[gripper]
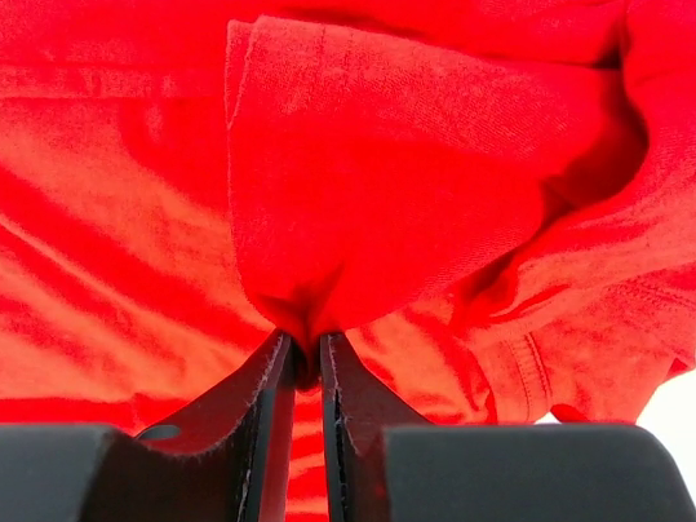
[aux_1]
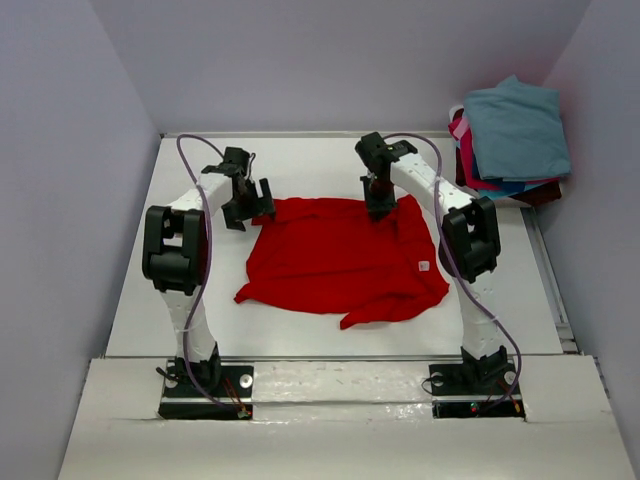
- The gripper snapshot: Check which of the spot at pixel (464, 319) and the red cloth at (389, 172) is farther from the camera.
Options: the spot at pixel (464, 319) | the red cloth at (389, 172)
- the spot at pixel (464, 319)
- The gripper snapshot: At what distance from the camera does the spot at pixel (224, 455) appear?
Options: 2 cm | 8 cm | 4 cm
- 8 cm
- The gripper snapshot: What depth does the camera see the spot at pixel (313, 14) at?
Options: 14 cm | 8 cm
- 14 cm
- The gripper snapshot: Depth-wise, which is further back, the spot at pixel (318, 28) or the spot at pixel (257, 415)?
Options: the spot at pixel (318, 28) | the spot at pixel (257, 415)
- the spot at pixel (318, 28)
